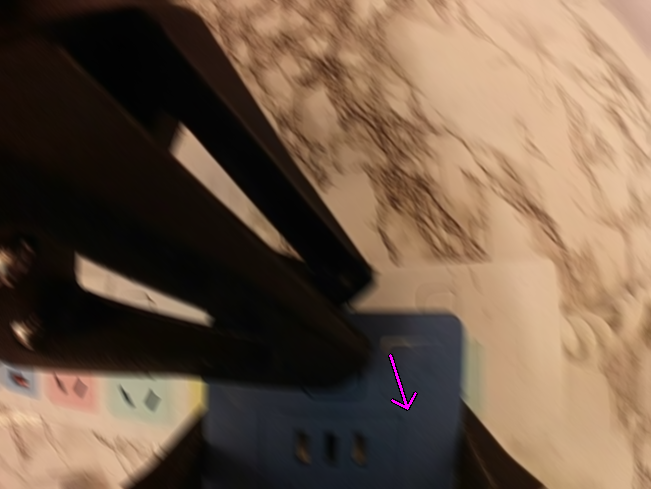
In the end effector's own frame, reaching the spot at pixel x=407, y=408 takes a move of 1 inch to the right, 1 inch up and 1 inch back.
